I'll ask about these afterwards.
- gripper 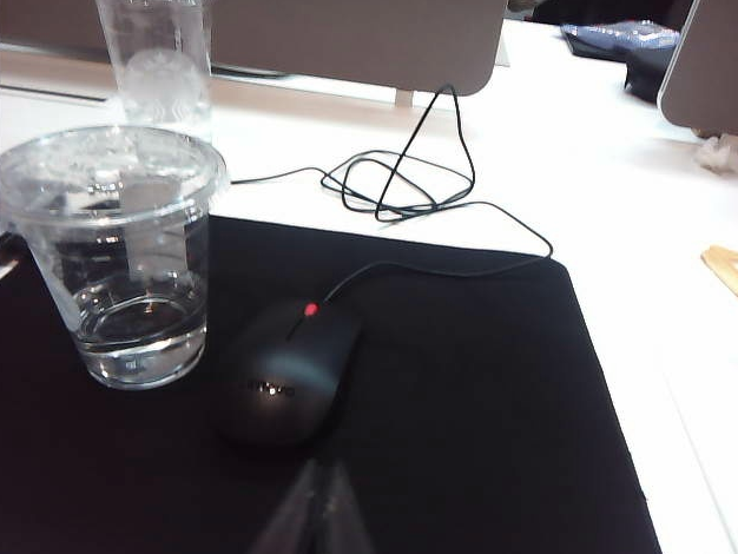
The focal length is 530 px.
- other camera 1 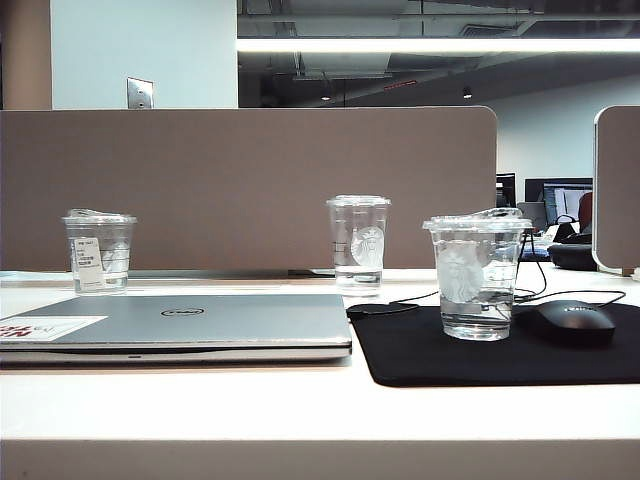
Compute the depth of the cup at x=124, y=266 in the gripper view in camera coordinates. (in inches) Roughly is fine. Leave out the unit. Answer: 9
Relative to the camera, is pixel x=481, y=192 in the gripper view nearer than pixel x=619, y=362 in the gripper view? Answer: no
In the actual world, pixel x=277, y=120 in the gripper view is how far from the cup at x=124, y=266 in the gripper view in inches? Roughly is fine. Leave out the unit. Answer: 16
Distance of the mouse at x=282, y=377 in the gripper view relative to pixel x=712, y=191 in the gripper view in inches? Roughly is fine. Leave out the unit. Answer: 20
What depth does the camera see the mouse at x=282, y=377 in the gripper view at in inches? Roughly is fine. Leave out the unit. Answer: 10
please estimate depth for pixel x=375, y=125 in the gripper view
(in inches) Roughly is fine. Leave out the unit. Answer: 24
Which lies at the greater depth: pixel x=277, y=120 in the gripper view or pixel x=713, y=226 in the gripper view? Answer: pixel x=277, y=120 in the gripper view
